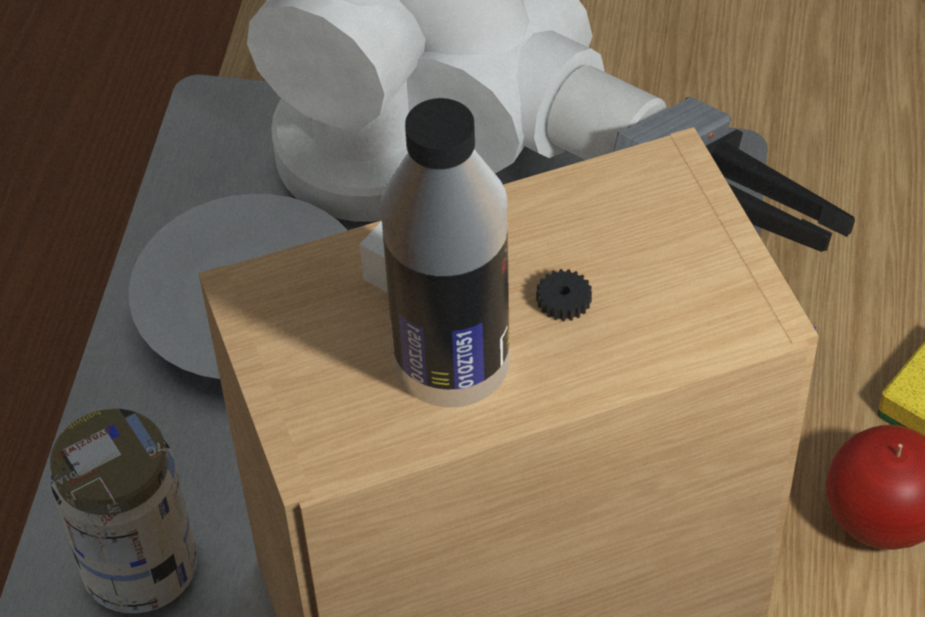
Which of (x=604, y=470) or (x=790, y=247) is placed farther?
(x=790, y=247)

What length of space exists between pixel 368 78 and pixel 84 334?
1233 mm

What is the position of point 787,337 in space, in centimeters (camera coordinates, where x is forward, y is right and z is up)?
(102.1, 16.1, -1.5)

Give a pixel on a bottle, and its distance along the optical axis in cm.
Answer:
[446, 261], 91.1 cm

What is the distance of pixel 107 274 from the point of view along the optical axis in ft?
8.344

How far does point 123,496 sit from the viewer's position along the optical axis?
116.6 centimetres

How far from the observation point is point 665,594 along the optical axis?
45.91 inches

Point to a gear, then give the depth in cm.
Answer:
(564,295), 103.1 cm

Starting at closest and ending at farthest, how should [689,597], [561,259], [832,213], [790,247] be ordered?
[561,259] → [689,597] → [832,213] → [790,247]

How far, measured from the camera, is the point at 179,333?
1384mm

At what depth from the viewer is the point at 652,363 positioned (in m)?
1.013

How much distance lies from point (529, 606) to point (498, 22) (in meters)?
0.428

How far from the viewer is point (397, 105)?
140.7 centimetres

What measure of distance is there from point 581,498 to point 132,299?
45.7 cm

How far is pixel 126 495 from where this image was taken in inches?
45.94

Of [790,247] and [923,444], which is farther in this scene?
[790,247]

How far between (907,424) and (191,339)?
476mm

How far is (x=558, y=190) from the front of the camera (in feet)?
3.557

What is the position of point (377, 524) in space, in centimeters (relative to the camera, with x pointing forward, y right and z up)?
(100.2, -4.1, -10.6)
